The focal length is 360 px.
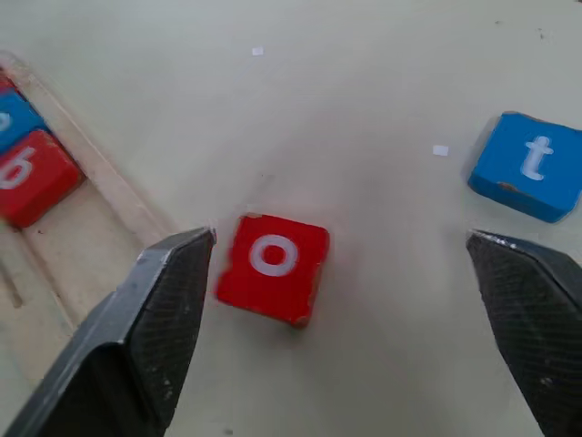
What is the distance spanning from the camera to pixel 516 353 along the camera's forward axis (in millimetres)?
78

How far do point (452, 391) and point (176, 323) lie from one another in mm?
69

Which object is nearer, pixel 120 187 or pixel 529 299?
pixel 529 299

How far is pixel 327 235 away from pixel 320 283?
0.050 feet

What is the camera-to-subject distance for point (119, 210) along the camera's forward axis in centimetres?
13.1

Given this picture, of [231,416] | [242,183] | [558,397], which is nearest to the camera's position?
[558,397]

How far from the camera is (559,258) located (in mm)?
72

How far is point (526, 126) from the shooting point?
0.377 feet

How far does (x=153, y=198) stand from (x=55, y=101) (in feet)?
0.24

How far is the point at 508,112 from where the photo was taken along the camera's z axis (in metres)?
0.12

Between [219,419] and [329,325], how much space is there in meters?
0.04

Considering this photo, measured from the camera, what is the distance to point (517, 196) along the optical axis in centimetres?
10.8

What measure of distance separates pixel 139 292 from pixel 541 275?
7.8 cm

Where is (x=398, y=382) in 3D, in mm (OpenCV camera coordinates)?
(30, 43, 94)

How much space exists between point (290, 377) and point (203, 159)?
0.08 meters

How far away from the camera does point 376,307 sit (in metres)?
0.10

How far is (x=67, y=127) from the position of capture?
5.89 inches

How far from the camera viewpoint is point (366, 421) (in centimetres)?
9.2

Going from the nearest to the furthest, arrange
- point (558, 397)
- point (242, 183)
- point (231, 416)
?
point (558, 397), point (231, 416), point (242, 183)

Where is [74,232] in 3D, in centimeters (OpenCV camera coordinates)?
(-7.7, 0.5, 12.9)

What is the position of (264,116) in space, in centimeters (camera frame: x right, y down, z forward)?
(-0.9, -4.0, 13.9)

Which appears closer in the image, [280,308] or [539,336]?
[539,336]

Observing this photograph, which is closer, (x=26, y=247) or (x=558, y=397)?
(x=558, y=397)
